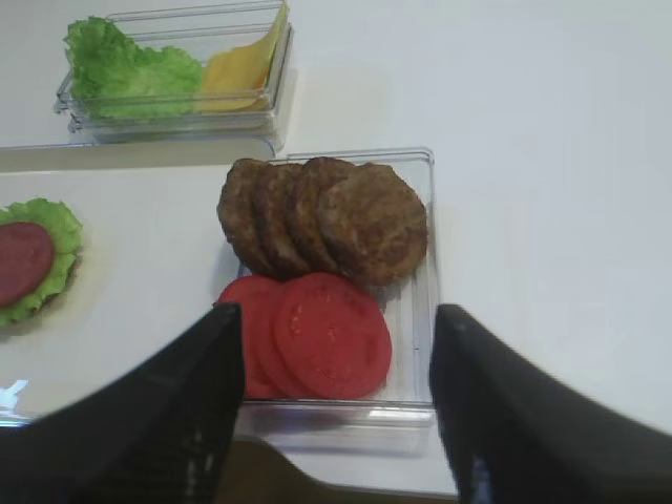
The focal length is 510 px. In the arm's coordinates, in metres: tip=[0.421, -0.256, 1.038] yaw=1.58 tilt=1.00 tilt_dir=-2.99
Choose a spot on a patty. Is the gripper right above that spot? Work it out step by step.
Patty: at (372, 215)
Spot straight below the gripper: (413, 490)
Gap right in the image ≈ -0.011 m
Gap up in the image ≈ 0.169 m
Image right, in the arm's axes = (cos(yaw), sin(yaw)) = (cos(1.58), sin(1.58)) = (-0.009, 1.000)
Image up, in the arm's axes = (-sin(yaw), cos(yaw)) = (-1.000, -0.009)
Move = gap right * image right + gap up * image up = -0.011 * (-0.009, 1.000) + 0.169 * (-1.000, -0.009) = (-0.169, -0.013) m
Goal = tip + move = (0.421, -0.256) + (-0.169, -0.013) = (0.252, -0.269) m
Distance to move = sqrt((-0.169)^2 + (-0.013)^2) = 0.169 m
Lined up (within 0.02 m)? 0.169 >= 0.02, so no
